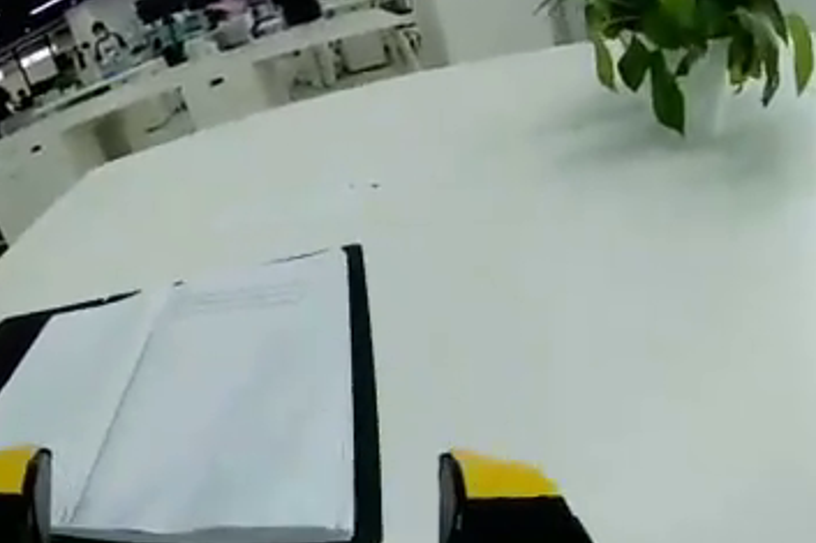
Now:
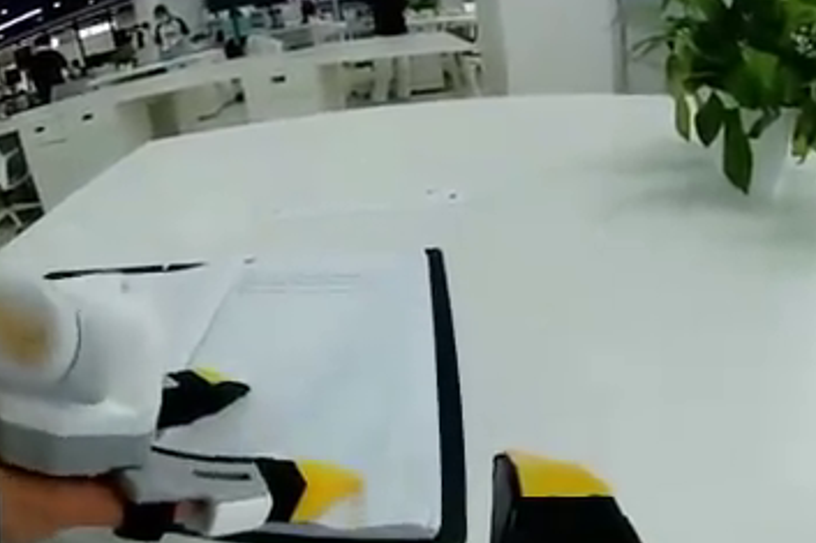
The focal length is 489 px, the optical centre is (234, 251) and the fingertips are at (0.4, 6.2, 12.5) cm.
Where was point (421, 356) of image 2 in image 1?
[338, 354]
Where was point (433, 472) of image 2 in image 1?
[348, 470]
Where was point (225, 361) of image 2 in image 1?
[160, 386]
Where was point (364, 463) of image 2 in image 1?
[287, 468]
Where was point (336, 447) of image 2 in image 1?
[262, 456]
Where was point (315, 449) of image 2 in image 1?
[244, 460]
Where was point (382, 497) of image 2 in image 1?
[299, 501]
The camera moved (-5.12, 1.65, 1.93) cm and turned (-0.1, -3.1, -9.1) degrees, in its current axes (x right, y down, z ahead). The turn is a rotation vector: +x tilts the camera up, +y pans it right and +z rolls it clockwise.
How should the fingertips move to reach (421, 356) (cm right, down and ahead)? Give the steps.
Same point in image 1: (338, 354)
Lens distortion: too large to triangulate
Depth by eye ≈ 31.7 cm
Right of the camera ≈ 13.0 cm
Down from the camera ≈ 7.4 cm
From the fingertips = (right, down, depth) - fingertips = (13.0, 7.4, 31.7) - (0.4, 6.2, 12.5) = (12.6, 1.2, 19.2) cm
Between the fingers? no
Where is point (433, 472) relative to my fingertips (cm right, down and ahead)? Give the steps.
Same point in image 1: (348, 470)
Lens distortion: too large to triangulate
Depth by eye ≈ 23.0 cm
Right of the camera ≈ 10.8 cm
Down from the camera ≈ 12.0 cm
From the fingertips = (right, down, depth) - fingertips = (10.8, 12.0, 23.0) - (0.4, 6.2, 12.5) = (10.4, 5.8, 10.5) cm
Between the fingers? no
